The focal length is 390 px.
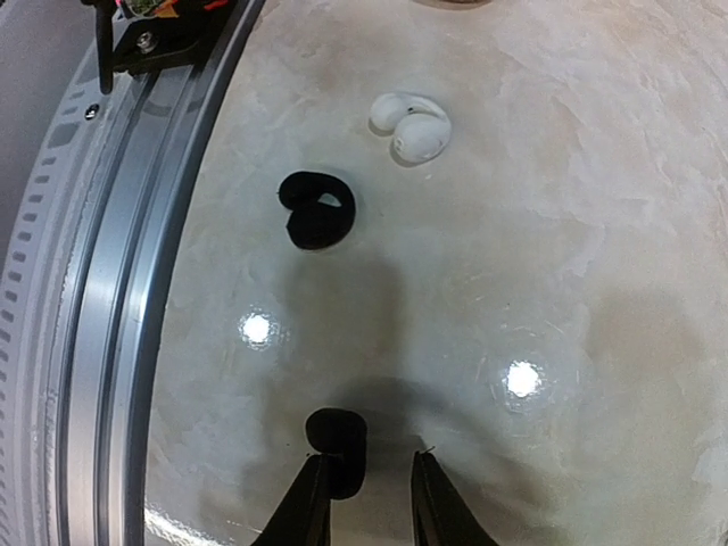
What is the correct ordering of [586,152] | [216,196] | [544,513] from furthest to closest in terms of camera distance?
1. [216,196]
2. [586,152]
3. [544,513]

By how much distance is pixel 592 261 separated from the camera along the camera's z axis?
106 mm

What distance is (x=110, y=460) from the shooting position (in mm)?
121

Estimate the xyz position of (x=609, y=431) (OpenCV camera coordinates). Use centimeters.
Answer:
(7.4, 4.9, 9.5)

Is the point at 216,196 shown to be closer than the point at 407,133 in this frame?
No

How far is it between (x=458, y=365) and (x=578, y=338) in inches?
1.47

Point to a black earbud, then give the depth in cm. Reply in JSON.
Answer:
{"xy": [339, 438], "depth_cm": 10.0}

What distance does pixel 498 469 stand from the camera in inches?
3.89

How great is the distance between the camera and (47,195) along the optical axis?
0.517ft

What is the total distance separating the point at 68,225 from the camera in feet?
0.486

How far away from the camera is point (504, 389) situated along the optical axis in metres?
0.104

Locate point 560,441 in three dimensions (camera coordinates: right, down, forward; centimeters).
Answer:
(5.7, 5.0, 9.7)

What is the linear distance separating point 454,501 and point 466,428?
0.038 m

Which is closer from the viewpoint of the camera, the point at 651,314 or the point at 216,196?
the point at 651,314

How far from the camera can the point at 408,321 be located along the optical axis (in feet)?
0.370

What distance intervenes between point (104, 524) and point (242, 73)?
0.673 feet

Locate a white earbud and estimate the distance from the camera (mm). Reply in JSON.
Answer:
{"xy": [412, 125], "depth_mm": 110}

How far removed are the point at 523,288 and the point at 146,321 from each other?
13.2 centimetres

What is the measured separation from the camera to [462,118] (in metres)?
0.123
